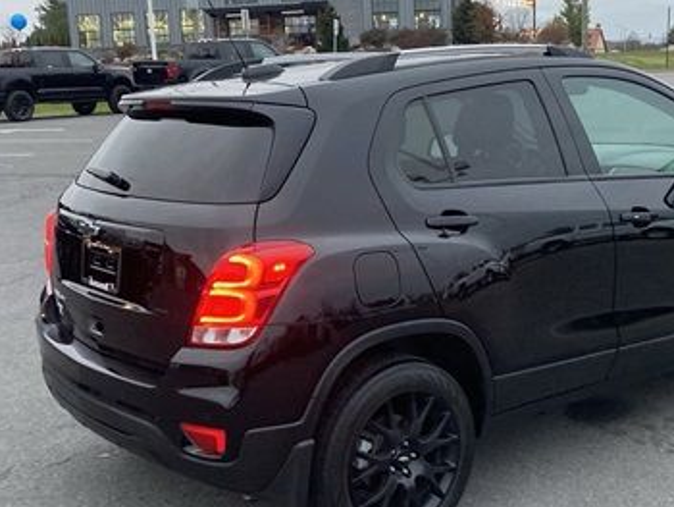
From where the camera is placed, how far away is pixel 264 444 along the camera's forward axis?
9.94 feet

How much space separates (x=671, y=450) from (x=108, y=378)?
98.7 inches

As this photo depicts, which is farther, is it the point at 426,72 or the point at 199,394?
the point at 426,72

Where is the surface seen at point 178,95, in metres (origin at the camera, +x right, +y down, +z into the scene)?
(-0.62, -0.61, 3.66)

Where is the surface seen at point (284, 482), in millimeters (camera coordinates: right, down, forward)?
(-179, 775, 3097)

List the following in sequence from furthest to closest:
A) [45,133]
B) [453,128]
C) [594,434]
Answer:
1. [45,133]
2. [594,434]
3. [453,128]

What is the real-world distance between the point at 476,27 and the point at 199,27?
24.6 meters

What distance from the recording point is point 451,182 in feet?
11.4

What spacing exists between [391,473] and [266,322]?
79 centimetres

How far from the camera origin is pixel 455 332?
336cm

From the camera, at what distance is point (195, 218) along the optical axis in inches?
124

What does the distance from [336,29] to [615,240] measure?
52.0 meters

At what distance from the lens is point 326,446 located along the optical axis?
10.3 ft

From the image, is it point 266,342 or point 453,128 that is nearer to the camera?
point 266,342

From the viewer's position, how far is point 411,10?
74.8 meters

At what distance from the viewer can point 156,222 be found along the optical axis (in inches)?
128

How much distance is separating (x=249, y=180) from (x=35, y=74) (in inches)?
937

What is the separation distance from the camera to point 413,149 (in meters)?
3.42

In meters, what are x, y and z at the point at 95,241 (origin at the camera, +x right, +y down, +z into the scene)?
(-0.90, -0.04, 3.50)

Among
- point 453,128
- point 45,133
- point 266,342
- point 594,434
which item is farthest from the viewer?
point 45,133

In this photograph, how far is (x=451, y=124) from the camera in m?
3.56

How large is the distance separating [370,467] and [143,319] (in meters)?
0.95

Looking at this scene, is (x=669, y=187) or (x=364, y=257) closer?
(x=364, y=257)
